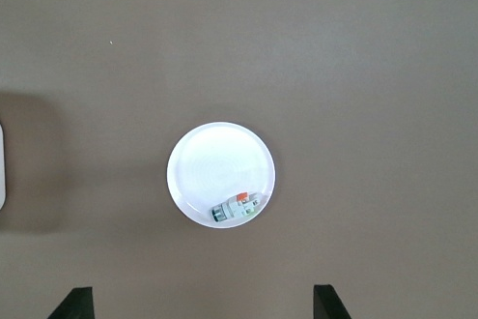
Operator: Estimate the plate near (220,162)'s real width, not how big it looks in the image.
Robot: 18.5 cm
